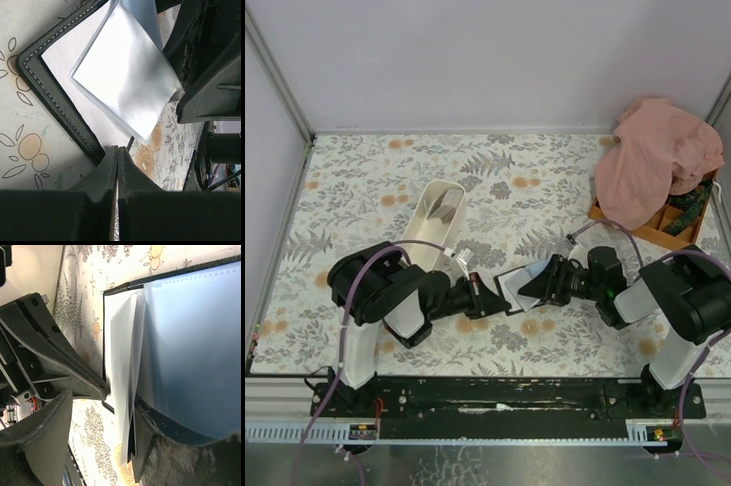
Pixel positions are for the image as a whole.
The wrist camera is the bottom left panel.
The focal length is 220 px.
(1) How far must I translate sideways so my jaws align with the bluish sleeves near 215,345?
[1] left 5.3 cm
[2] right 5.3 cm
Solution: 2
